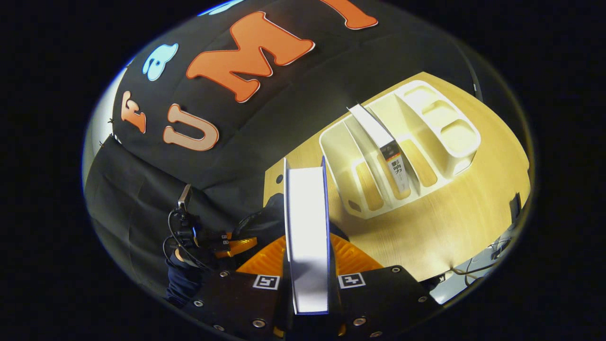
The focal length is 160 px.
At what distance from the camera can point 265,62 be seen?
331 mm

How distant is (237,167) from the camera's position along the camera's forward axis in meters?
0.85

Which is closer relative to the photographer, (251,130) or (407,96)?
(407,96)

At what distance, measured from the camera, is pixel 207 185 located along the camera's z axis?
0.95 meters

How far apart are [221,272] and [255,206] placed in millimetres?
1099

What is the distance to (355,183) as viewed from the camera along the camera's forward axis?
44.8 centimetres

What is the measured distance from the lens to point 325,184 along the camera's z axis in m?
0.12

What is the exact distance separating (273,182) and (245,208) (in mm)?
448

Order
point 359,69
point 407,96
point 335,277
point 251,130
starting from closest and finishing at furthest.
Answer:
1. point 335,277
2. point 407,96
3. point 359,69
4. point 251,130

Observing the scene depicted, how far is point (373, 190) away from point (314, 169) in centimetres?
34.0

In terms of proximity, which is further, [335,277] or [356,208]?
[356,208]

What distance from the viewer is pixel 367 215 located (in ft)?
1.26

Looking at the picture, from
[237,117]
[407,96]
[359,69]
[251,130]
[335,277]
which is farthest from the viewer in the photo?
[251,130]

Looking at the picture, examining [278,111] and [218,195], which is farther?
[218,195]

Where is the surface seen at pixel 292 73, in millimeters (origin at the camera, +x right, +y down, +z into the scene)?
(-40, -379, 394)

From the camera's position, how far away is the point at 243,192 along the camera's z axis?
105.0 cm

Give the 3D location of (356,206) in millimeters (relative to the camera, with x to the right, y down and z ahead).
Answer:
(135, 93, 371)

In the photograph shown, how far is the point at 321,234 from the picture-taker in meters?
0.11

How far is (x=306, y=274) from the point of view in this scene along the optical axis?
0.324 feet

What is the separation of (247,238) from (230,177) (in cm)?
74.1

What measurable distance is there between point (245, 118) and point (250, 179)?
57.3cm

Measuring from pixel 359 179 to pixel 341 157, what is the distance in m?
0.10

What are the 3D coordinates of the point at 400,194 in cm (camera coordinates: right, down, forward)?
(25.0, 5.8, 33.9)
